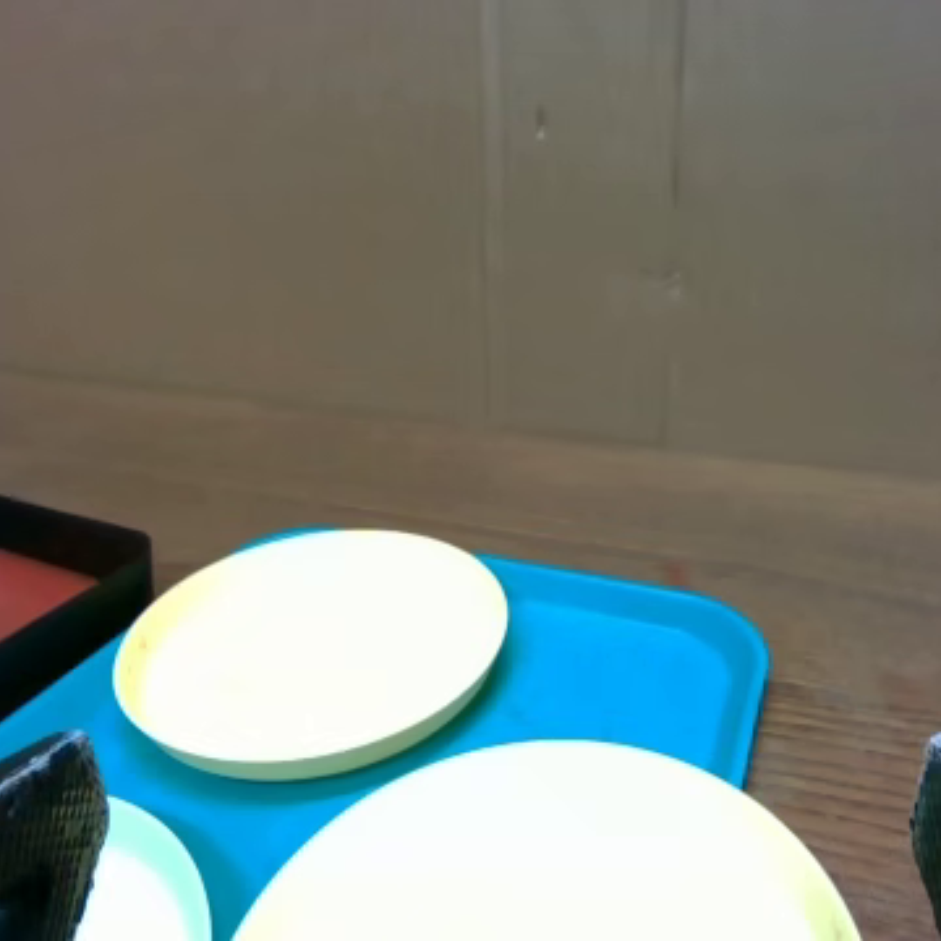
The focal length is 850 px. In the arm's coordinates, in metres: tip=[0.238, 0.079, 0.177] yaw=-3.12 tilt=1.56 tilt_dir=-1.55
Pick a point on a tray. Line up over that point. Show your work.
Tray: at (683, 652)
Where the gripper would land: below the image
Gap right in the image ≈ 0.075 m
Gap up in the image ≈ 0.257 m
Image right, in the arm's axes = (cos(yaw), sin(yaw)) = (cos(-3.12), sin(-3.12)) = (-1.000, -0.022)
Image up, in the arm's axes = (-sin(yaw), cos(yaw)) = (0.022, -1.000)
Move = gap right × image right + gap up × image up = 0.075 × (-1.000, -0.022) + 0.257 × (0.022, -1.000) = (-0.069, -0.259) m
Goal = tip + move = (0.238, 0.079) + (-0.069, -0.259) = (0.169, -0.180) m
Length of the move = √((-0.069)² + (-0.259)²) = 0.268 m
Lined up before moving (within 0.02 m)? 0.268 ≥ 0.02, so no
